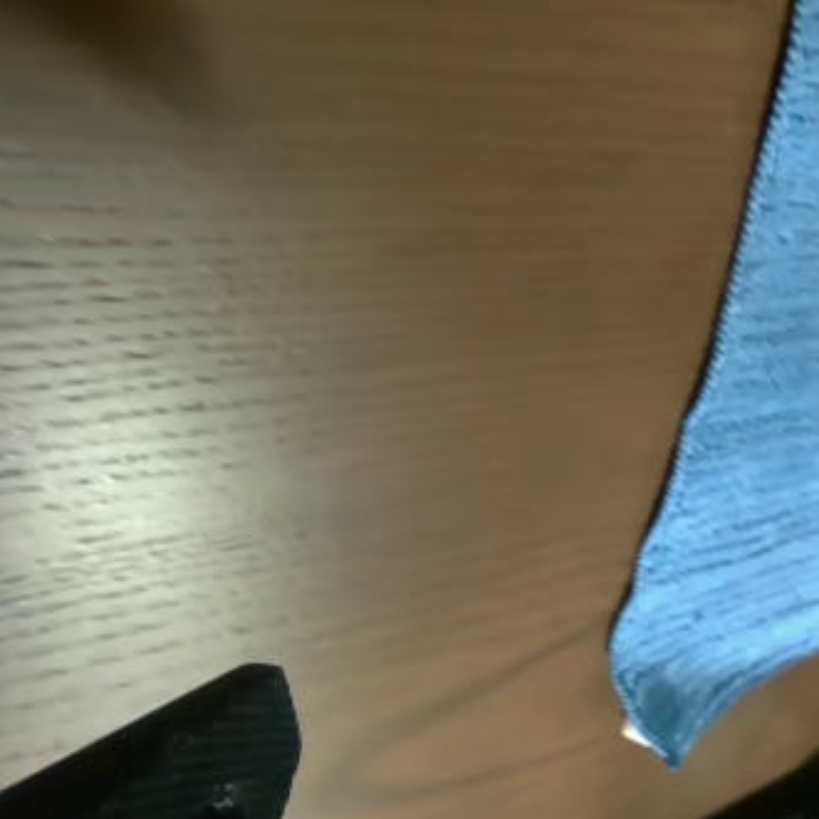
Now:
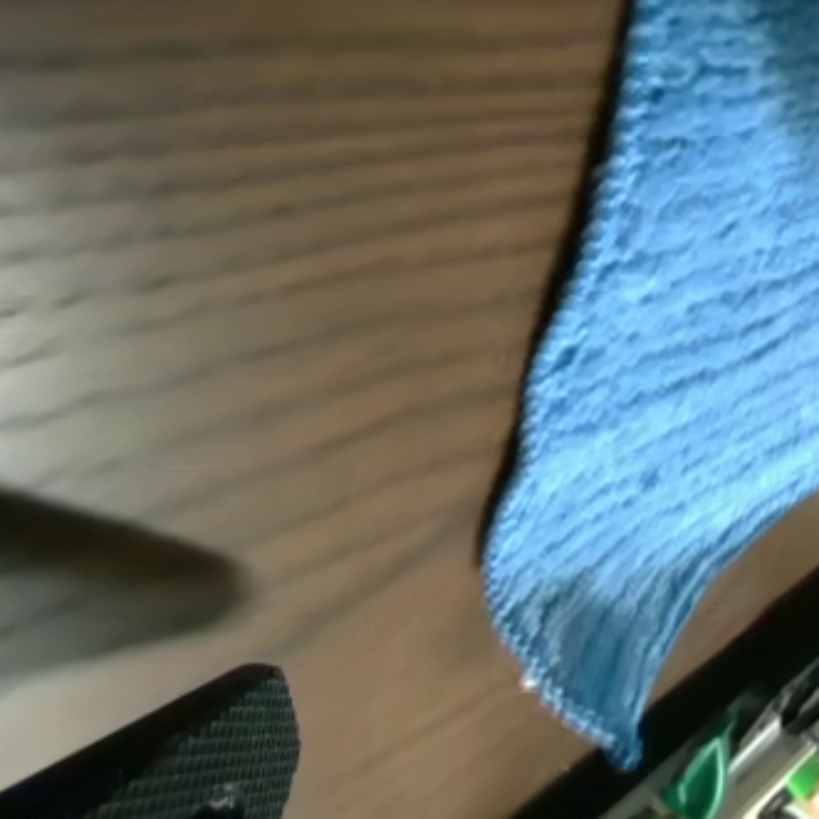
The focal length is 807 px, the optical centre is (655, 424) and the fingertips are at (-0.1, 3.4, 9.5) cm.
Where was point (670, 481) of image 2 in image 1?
[711, 619]
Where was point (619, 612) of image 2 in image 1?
[680, 693]
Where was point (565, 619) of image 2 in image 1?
[647, 685]
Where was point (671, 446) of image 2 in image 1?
[711, 598]
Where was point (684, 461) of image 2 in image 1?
[719, 608]
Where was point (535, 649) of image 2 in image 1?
[630, 695]
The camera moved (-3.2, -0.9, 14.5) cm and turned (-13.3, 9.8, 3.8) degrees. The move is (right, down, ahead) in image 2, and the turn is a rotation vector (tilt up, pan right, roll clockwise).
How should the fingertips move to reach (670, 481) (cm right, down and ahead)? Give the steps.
Same point in image 1: (711, 619)
Lens distortion: small
With the camera's turn undone = (711, 619) rotated by (13.3, -9.8, -3.8) degrees = (579, 428)
Parallax in x = 579 - 670 = -91 px
Pixels from centre = 579 - 655 = -76 px
Depth = (focal length * move right - pixels from centre * move ahead) / parallax = (807 * (-3.2) - (-76) * 14.5) / (-91) = (-2582.4 - (-1102)) / (-91) = -1480.4 / (-91) = 16.3 cm
Right of the camera = (x - centre x) * depth / focal length = (670 - 655) * 16.3 / 807 = 0.3 cm
Down from the camera = (y - centre y) * depth / focal length = (481 - 424) * 16.3 / 807 = 1.2 cm
From the fingertips = (right, down, depth) - fingertips = (0.3, 1.2, 16.3) - (-0.1, 3.4, 9.5) = (0.4, -2.2, 6.8) cm
Between the fingers? no
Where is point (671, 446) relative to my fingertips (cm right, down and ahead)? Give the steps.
Same point in image 1: (711, 598)
Lens distortion: small
With the camera's turn undone = (711, 598) rotated by (13.3, -9.8, -3.8) degrees = (577, 408)
Parallax in x = 577 - 671 = -94 px
Pixels from centre = 577 - 655 = -78 px
Depth = (focal length * move right - pixels from centre * move ahead) / parallax = (807 * (-3.2) - (-78) * 14.5) / (-94) = (-2582.4 - (-1131)) / (-94) = -1451.4 / (-94) = 15.4 cm
Right of the camera = (x - centre x) * depth / focal length = (671 - 655) * 15.4 / 807 = 0.3 cm
Down from the camera = (y - centre y) * depth / focal length = (446 - 424) * 15.4 / 807 = 0.4 cm
From the fingertips = (right, down, depth) - fingertips = (0.3, 0.4, 15.4) - (-0.1, 3.4, 9.5) = (0.4, -3.0, 5.9) cm
Between the fingers? no
